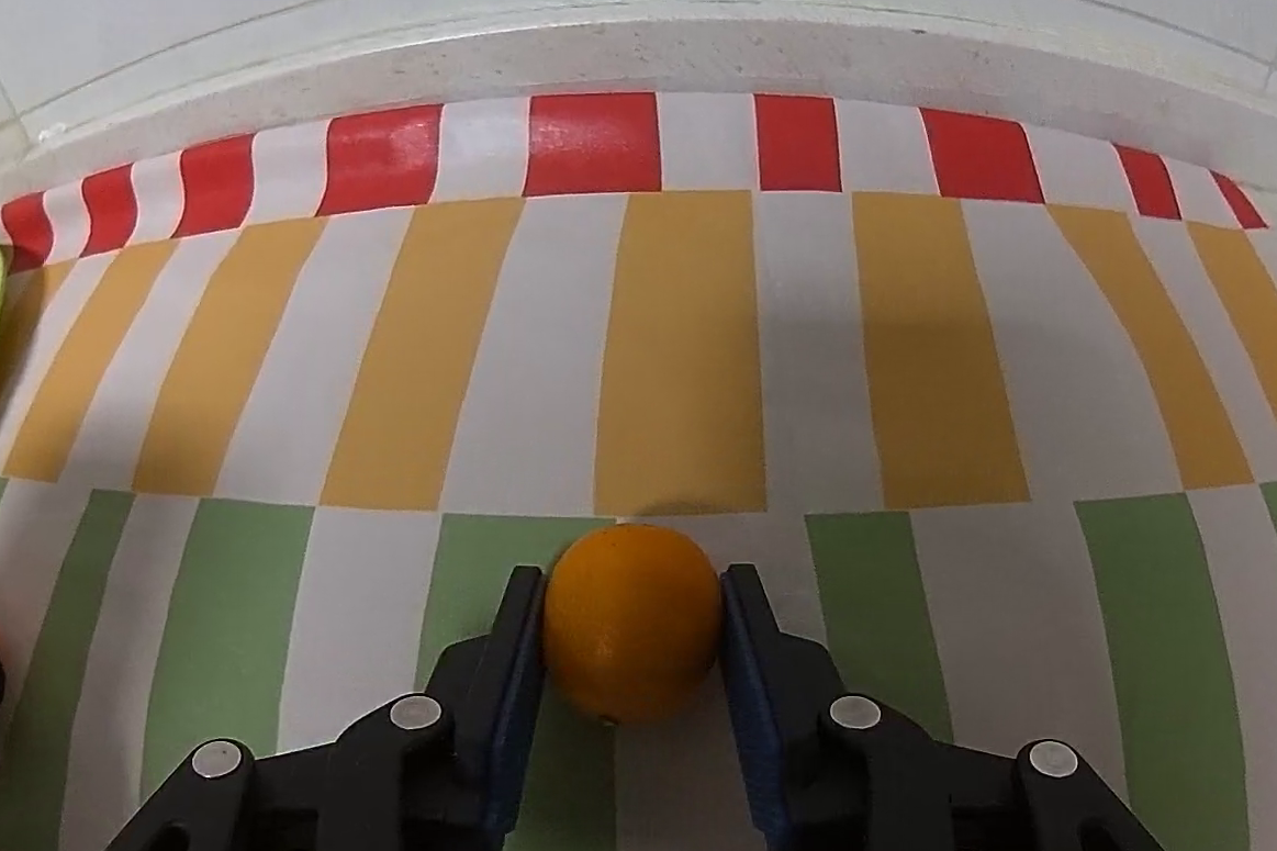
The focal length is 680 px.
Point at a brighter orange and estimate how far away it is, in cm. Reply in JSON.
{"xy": [631, 606], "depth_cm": 9.5}
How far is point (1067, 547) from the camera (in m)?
0.128
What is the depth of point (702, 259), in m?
0.183
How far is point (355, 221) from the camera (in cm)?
20.5
